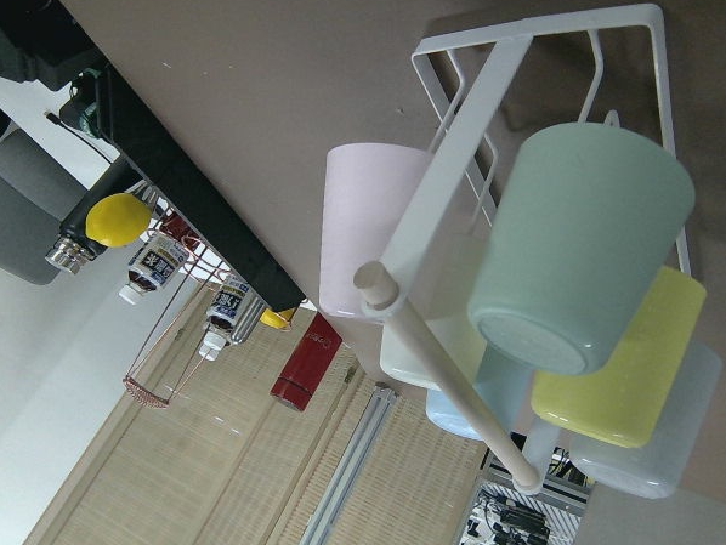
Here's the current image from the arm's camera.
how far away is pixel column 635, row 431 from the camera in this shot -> Its depth is about 10.2 in.
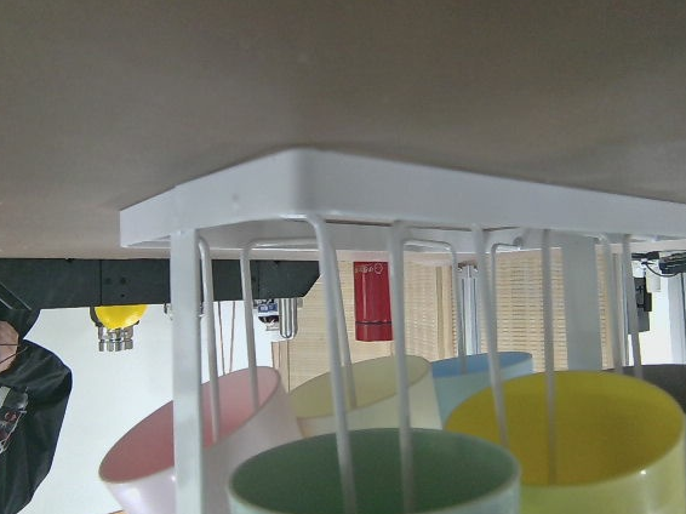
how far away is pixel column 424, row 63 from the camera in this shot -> Its depth is about 3.1 in.
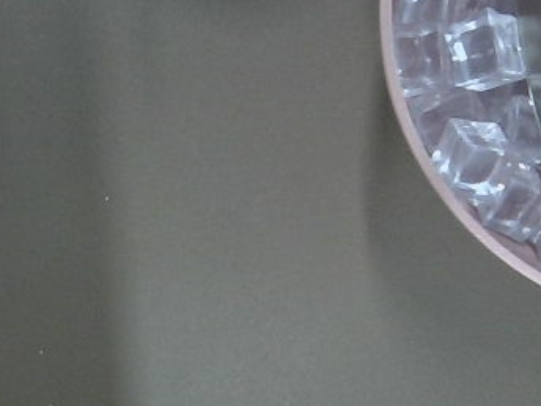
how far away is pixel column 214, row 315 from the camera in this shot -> Its depth is about 12.8 in.
